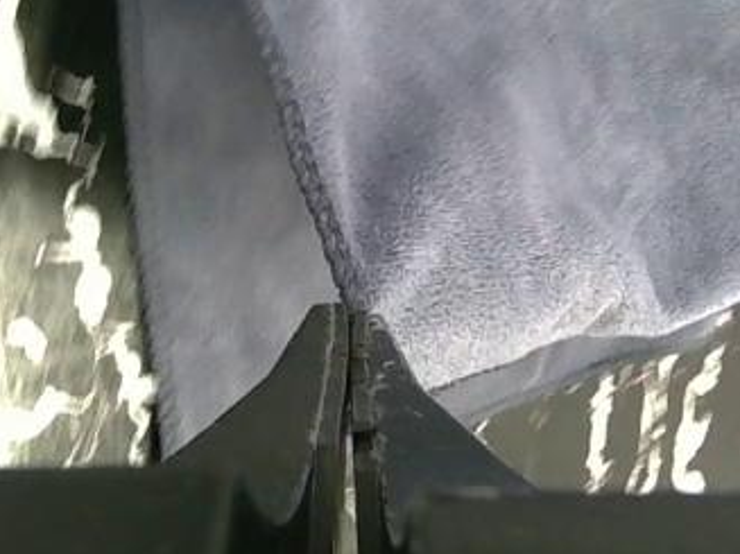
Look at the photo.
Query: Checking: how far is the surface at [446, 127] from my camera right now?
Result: Somewhere near 20.8 centimetres.
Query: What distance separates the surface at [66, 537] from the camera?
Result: About 3.3 centimetres from the camera.
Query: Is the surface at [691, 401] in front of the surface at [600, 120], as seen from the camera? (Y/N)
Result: N
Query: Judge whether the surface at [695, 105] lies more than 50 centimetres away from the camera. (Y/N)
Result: N
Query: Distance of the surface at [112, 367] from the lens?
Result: Roughly 23.5 centimetres from the viewpoint.
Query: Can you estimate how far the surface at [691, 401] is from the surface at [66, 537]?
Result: Somewhere around 43.1 centimetres.
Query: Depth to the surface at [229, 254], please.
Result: It's 24.8 centimetres away.
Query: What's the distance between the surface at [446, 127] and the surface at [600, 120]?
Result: Estimated: 5.3 centimetres.
